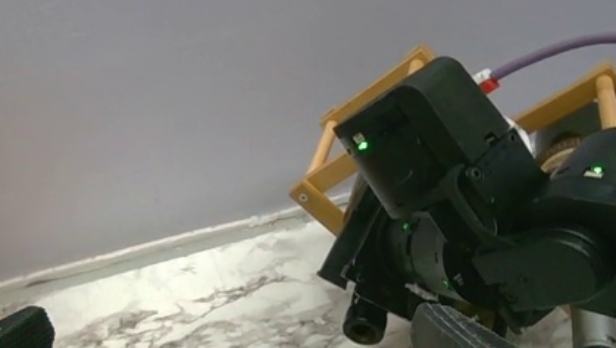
Of the rack at pixel column 607, row 102 and the spot at pixel column 180, row 181, the one farther from the camera is the spot at pixel column 180, row 181.
The range from the camera to the spot at pixel column 527, row 115 is fifty-eight centimetres.
In this image, the depth of the spot at pixel column 355, row 30 is roughly sixty-eight centimetres.
Between the spot at pixel column 68, row 291 and the spot at pixel column 396, row 259, the object deeper in the scene is the spot at pixel column 68, row 291.
The z-distance from the camera to the spot at pixel column 572, row 291 is twenty-seven centimetres.
Measured from the camera, the spot at pixel column 118, row 121 is sixty-three centimetres away.
